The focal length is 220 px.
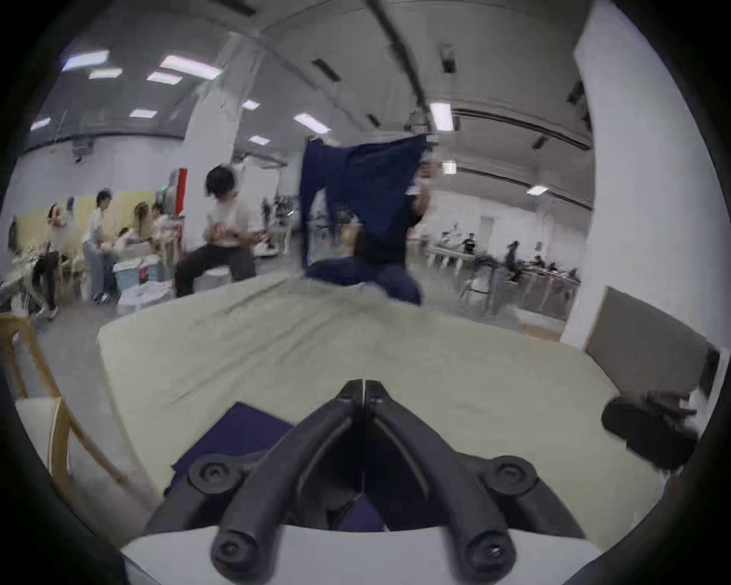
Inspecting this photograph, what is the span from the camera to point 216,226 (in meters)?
1.194

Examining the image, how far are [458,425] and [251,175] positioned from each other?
561.0 cm

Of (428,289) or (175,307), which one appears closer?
(175,307)

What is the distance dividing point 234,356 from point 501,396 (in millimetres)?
741

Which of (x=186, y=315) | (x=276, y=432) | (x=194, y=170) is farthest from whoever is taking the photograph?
(x=194, y=170)

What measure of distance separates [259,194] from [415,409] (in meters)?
5.611

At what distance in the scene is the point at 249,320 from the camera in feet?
2.240

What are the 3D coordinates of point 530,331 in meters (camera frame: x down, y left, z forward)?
(0.535, -2.284, 2.408)

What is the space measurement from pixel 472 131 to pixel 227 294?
883.6 centimetres

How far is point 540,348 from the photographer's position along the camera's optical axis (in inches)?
32.84

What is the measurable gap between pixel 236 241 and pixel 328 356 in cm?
115.0

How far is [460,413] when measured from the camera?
0.429 meters

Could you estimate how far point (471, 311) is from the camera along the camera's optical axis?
2946 mm

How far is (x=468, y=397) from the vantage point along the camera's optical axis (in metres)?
0.489

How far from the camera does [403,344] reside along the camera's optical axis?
723mm

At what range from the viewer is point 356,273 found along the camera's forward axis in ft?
4.589

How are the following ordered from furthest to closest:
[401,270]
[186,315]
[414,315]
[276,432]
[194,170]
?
[194,170] → [401,270] → [414,315] → [186,315] → [276,432]

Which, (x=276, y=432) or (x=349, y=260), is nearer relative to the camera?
(x=276, y=432)

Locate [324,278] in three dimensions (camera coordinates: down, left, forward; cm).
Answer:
(-9.2, 25.3, 129.7)

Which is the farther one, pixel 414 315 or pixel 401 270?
pixel 401 270

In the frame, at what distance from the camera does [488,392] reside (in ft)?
1.678

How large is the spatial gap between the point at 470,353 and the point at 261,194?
5.593 meters

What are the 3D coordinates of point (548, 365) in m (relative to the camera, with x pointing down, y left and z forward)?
(0.306, -0.771, 0.671)
